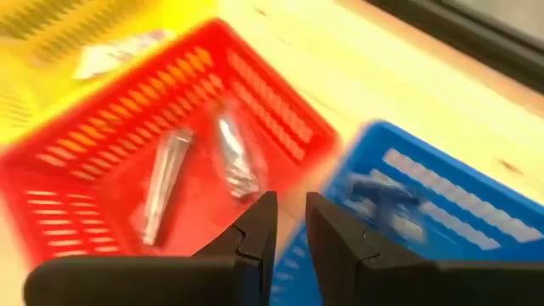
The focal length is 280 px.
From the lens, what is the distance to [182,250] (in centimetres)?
17.4

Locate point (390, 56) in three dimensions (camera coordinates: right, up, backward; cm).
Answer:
(9.5, 7.7, -21.6)

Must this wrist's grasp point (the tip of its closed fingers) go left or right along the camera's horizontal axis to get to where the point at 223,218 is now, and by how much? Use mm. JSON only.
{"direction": "left", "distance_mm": 41}

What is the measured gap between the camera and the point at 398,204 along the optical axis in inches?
6.34

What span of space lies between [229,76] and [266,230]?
0.486 feet

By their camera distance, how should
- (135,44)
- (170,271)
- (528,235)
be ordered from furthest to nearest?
(135,44) → (528,235) → (170,271)

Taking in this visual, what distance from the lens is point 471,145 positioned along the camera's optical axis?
0.19 m

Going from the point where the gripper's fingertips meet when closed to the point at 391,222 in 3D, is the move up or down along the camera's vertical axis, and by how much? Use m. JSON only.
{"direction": "down", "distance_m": 0.021}

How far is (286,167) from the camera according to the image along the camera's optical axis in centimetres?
18.6

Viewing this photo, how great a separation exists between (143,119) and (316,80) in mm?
129

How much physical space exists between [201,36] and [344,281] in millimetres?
158

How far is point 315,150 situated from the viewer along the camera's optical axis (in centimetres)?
15.3

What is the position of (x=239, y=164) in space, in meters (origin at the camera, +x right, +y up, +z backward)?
(-0.020, -0.007, -0.181)

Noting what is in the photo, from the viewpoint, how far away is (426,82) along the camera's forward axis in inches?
8.13

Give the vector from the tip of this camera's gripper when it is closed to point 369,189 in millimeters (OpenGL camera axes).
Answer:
(45, -2, -46)

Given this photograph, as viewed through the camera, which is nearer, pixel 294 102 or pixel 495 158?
pixel 294 102

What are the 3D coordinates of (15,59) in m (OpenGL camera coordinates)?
(-0.198, 0.073, -0.212)

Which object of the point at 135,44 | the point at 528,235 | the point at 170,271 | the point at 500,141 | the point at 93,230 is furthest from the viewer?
the point at 135,44

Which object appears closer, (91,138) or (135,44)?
(91,138)

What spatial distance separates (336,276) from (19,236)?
15.1cm

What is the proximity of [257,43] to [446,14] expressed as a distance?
14.8 cm

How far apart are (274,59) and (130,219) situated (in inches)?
6.27

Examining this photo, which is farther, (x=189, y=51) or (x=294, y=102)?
(x=189, y=51)

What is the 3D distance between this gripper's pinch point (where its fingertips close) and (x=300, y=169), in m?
0.08

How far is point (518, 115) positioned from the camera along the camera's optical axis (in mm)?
193

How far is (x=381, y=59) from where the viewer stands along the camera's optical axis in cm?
21.6

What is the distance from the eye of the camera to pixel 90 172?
0.19 meters
